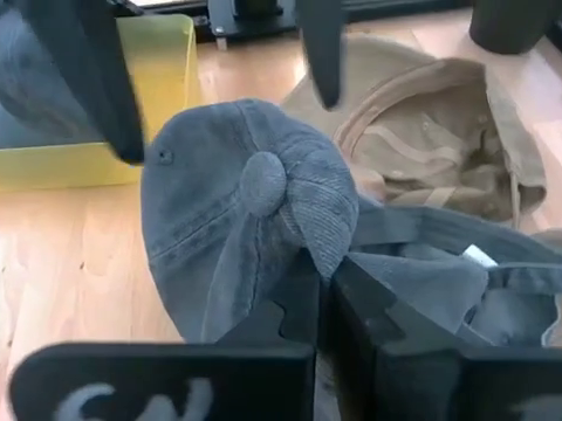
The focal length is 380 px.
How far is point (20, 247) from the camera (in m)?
0.350
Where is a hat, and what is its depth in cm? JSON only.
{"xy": [31, 105], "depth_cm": 30.7}
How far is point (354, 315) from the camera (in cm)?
7.1
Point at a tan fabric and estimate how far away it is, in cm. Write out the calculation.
Position in the image: (423, 126)
Edge pixels: (289, 97), (540, 160)
Size in pixels = √((540 - 289)² + (160 - 97)²) = 259 px
Physical size ≈ 25.0 cm
Depth = focal length × physical size / size in pixels = 380 × 25.0 / 259 = 36.7 cm
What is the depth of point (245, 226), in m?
0.112
